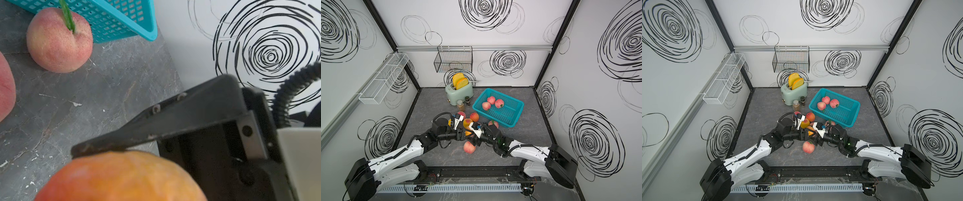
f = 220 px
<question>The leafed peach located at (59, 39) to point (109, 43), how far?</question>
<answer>19.1 cm.</answer>
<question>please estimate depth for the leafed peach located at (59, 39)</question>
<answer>23.1 cm.</answer>
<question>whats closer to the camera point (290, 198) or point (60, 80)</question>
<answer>Point (290, 198).</answer>
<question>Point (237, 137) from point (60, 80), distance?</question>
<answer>25.4 cm.</answer>
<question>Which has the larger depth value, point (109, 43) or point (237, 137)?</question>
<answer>Point (109, 43).</answer>
